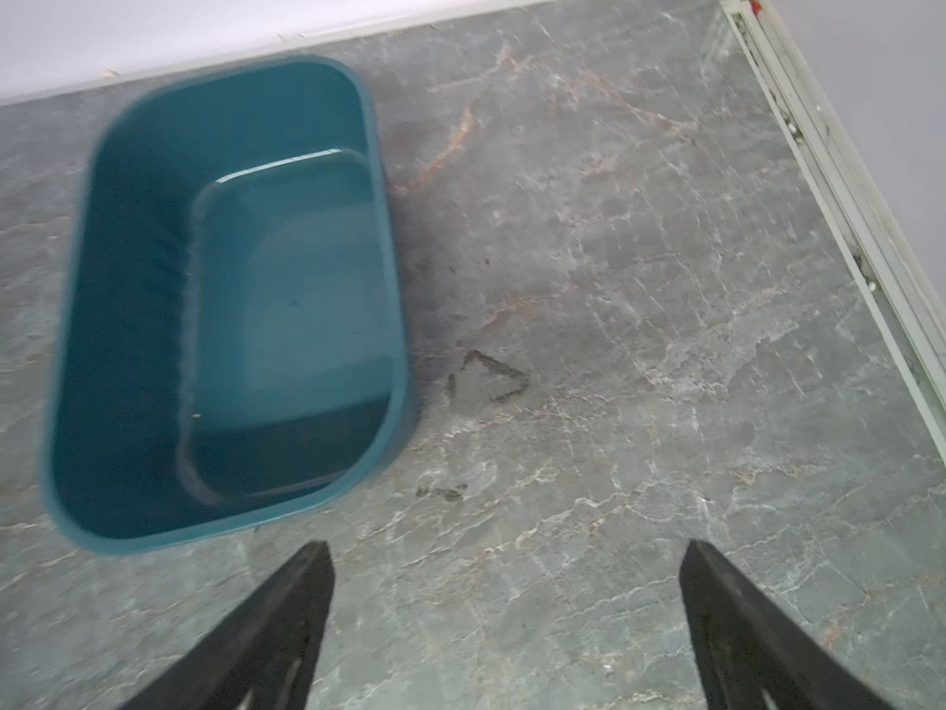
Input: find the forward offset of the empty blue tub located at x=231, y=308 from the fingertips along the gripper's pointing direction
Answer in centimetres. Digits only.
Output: 18.3
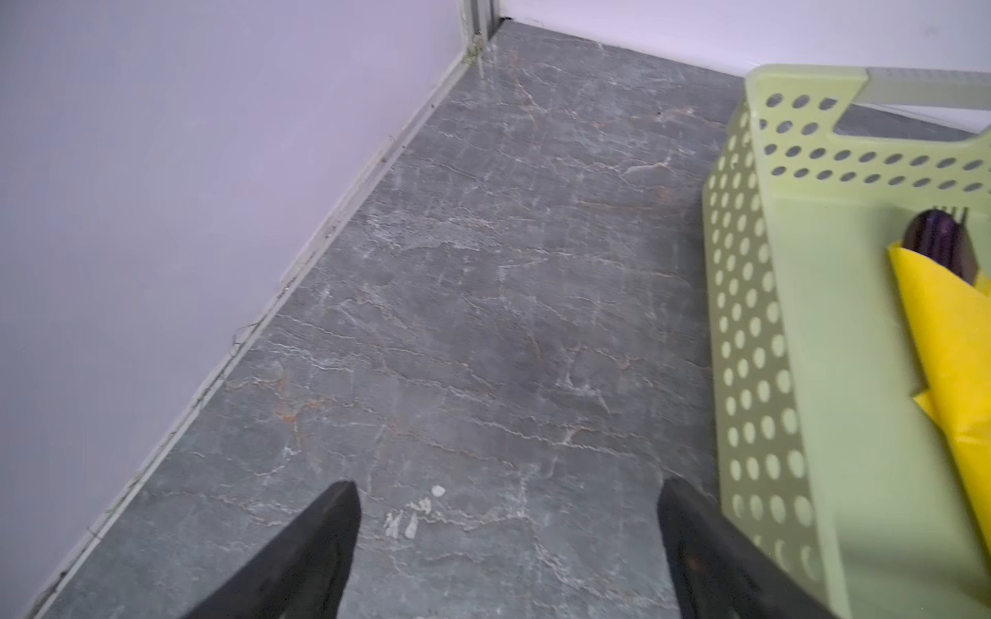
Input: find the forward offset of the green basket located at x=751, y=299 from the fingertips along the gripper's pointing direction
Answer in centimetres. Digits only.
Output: 9.3
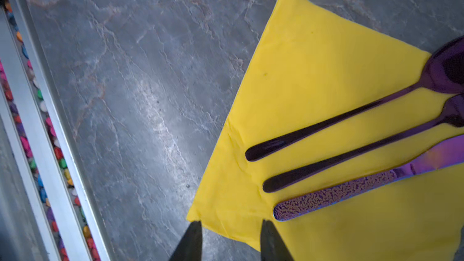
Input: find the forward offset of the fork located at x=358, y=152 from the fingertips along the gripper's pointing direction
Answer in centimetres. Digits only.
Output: 7.8
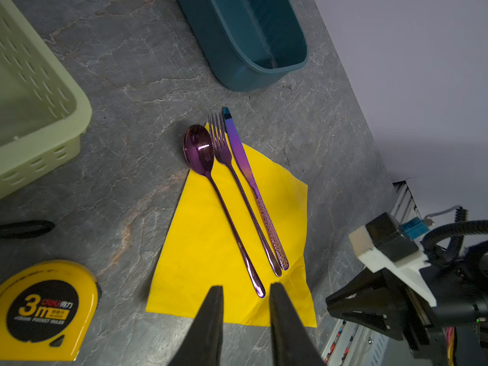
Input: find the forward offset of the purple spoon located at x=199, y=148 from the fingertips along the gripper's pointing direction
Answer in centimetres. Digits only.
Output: 15.9
